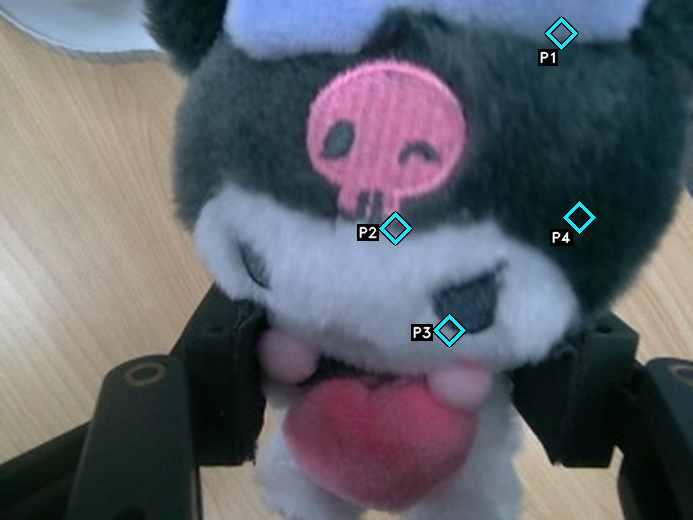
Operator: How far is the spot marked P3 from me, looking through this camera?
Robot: About 7.4 cm
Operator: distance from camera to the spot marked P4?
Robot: About 6.6 cm
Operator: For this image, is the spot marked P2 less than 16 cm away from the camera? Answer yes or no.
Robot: Yes
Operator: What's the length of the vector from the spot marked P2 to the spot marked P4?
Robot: About 2.6 cm
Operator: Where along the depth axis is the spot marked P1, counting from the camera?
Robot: About 6.2 cm
